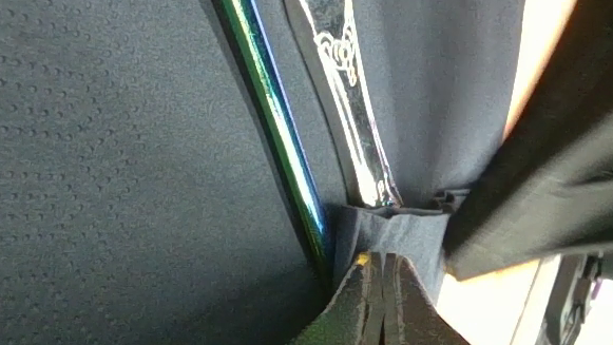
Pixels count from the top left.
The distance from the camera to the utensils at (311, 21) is 12.0cm.
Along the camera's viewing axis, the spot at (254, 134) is 11.6cm out.
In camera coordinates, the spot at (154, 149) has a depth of 9.6cm.
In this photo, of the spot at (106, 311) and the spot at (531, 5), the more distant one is the spot at (531, 5).
